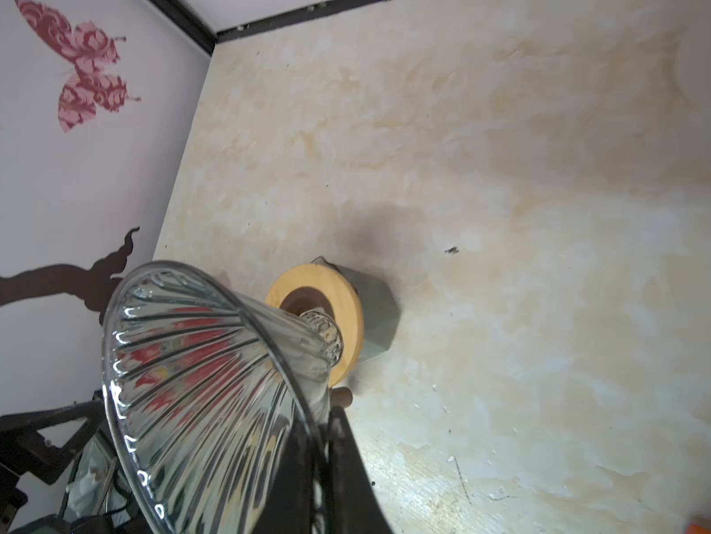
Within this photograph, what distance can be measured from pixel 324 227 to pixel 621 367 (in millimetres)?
300

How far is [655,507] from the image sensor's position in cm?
24.0

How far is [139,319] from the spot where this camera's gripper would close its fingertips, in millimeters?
80

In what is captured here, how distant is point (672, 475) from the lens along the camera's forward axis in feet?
0.784

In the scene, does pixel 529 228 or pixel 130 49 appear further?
pixel 130 49

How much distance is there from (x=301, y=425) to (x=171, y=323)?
0.241 feet

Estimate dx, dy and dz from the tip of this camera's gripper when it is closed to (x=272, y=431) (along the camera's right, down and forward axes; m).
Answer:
(-0.026, 0.025, 0.042)

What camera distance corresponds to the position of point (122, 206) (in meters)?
0.535

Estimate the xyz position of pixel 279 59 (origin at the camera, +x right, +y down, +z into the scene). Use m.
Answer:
(-0.128, -0.323, 0.472)

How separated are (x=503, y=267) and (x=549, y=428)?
12.7cm

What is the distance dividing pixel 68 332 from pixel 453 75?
74.2 cm

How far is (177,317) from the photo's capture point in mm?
117

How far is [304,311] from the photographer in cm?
26.0

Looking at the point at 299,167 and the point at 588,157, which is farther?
the point at 299,167

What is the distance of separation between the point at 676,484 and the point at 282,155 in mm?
484

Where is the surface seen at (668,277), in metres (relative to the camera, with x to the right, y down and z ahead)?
(0.229, 0.006, 0.252)

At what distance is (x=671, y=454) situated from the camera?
241 millimetres

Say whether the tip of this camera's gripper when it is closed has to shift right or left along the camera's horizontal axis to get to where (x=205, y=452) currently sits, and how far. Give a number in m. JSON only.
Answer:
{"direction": "left", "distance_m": 0.053}

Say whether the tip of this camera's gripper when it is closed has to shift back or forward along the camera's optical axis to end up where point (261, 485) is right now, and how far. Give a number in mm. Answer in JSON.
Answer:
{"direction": "forward", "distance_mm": 29}

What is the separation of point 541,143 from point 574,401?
209mm

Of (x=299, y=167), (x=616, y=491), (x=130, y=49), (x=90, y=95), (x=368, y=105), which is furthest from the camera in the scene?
(x=130, y=49)

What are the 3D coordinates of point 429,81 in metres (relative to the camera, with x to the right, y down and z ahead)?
(0.084, -0.204, 0.354)

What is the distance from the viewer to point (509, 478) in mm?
275

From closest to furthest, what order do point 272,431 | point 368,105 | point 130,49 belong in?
point 272,431
point 368,105
point 130,49

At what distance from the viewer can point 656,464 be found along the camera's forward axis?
0.243 m

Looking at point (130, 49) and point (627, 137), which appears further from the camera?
point (130, 49)

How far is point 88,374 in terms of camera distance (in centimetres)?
55.2
